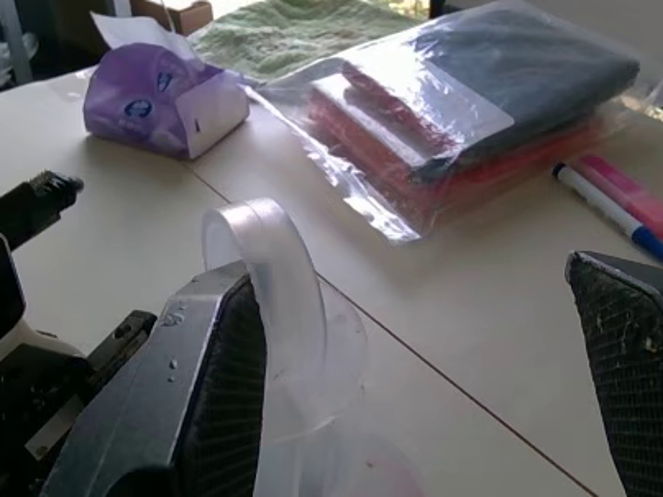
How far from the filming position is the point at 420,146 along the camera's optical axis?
0.498 m

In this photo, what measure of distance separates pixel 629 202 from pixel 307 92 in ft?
0.972

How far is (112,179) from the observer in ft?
1.830

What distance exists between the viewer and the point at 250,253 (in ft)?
0.311

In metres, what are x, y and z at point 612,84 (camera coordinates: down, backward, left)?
(-0.145, -0.556, -0.249)

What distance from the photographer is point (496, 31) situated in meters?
0.608

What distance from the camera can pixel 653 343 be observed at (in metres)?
0.073

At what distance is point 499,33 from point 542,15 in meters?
0.070

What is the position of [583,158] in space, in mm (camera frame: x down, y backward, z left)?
(-77, -542, -216)

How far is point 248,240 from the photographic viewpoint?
3.77 inches

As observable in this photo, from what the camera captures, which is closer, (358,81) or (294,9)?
(358,81)

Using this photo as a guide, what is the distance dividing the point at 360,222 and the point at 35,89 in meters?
0.406

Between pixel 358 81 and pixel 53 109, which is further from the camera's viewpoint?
pixel 53 109

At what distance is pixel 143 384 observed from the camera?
2.74 inches

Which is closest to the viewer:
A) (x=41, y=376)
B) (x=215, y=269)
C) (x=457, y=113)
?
(x=215, y=269)

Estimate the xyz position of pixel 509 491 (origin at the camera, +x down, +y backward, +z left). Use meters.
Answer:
(0.124, -0.328, -0.091)

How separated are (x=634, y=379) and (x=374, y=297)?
14.37 inches

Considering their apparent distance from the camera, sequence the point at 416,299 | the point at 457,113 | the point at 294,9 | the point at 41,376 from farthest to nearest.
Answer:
the point at 294,9 > the point at 457,113 > the point at 416,299 > the point at 41,376

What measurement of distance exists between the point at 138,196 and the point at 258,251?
1.536 feet

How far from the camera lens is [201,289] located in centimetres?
8.5

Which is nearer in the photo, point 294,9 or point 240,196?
point 240,196

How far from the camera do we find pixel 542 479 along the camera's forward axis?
1.088 feet
